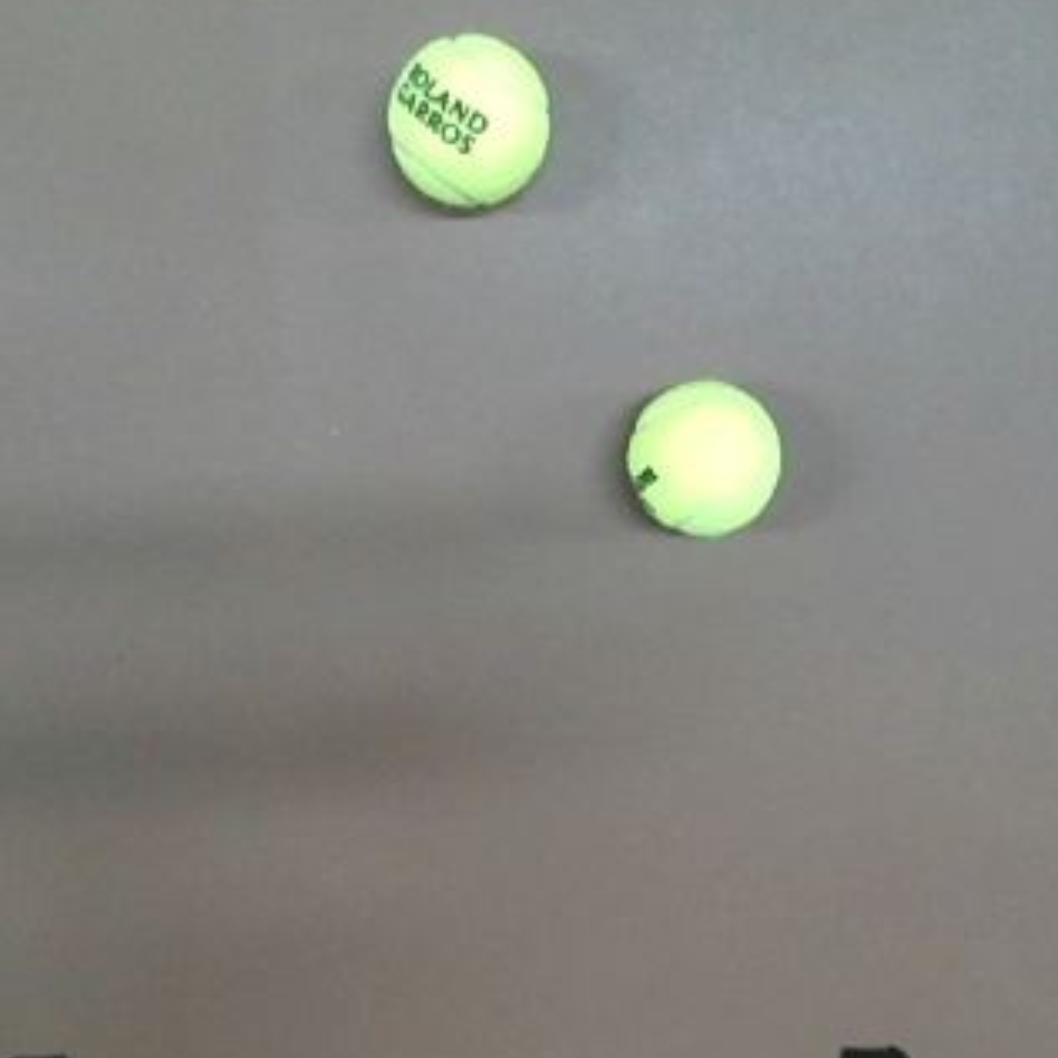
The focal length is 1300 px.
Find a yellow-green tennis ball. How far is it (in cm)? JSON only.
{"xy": [463, 108], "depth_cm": 51.9}
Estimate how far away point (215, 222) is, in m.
0.587
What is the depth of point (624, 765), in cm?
63.9
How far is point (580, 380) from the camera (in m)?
0.600
